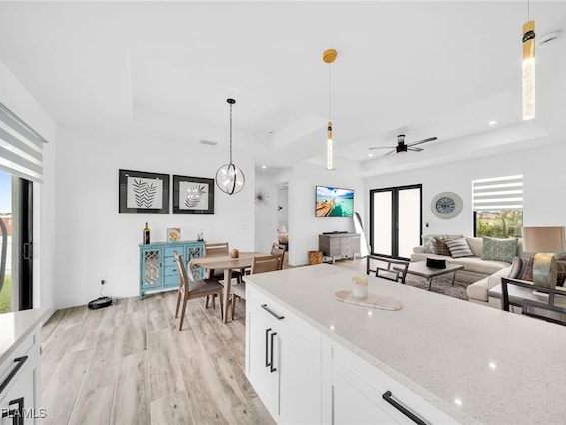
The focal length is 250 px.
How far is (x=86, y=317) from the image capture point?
3265mm

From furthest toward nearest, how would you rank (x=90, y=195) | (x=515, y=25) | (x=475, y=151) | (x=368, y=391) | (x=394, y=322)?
1. (x=475, y=151)
2. (x=90, y=195)
3. (x=515, y=25)
4. (x=394, y=322)
5. (x=368, y=391)

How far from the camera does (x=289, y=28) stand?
5.80ft

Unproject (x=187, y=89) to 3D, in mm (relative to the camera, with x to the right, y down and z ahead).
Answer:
(-1166, -1531, 3164)

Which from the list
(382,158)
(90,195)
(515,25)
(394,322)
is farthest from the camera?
(382,158)

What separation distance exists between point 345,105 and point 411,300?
2.37m

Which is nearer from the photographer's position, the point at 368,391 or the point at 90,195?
the point at 368,391

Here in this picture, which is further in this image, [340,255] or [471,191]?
[340,255]

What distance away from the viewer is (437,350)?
838 mm

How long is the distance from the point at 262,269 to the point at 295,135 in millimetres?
2393

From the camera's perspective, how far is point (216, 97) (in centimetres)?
334

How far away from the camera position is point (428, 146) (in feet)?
17.1

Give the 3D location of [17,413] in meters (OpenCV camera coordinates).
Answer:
(-1.04, 0.79, 1.04)

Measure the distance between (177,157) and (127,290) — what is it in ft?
7.51

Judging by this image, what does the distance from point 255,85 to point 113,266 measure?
3417mm

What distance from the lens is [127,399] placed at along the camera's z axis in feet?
6.07

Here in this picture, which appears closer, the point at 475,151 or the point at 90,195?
the point at 90,195

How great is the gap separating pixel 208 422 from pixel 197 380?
0.43m

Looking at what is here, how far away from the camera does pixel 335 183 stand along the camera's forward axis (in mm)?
7084

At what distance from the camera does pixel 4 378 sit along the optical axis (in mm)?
991

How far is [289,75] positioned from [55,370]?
327cm

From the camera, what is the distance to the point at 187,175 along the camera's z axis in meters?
4.50

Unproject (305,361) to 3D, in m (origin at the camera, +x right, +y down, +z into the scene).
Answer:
(0.12, 0.73, 1.21)
